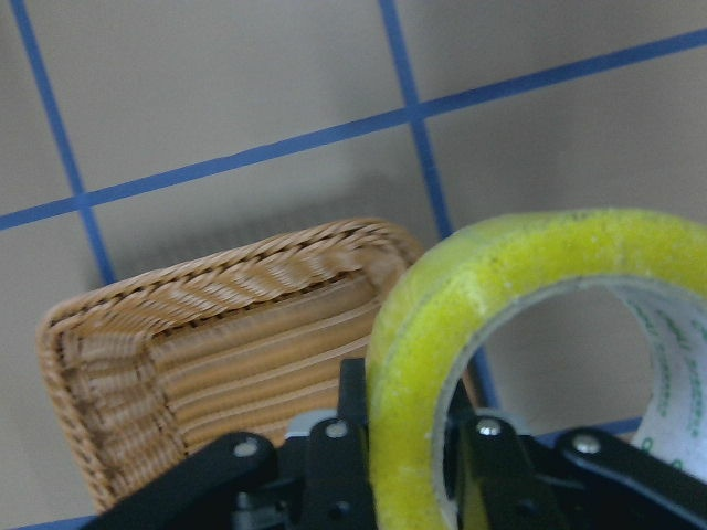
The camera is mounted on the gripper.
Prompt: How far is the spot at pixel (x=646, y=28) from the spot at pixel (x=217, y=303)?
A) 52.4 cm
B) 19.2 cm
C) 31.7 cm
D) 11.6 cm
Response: C)

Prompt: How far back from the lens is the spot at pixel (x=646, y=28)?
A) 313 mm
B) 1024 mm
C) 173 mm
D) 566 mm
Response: A)

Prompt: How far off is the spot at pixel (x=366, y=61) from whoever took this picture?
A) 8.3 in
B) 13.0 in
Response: B)

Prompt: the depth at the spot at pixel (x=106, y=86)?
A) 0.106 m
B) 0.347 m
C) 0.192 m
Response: B)

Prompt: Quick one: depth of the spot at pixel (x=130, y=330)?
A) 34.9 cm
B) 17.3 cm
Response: A)

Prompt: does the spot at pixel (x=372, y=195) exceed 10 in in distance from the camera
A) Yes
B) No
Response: A)

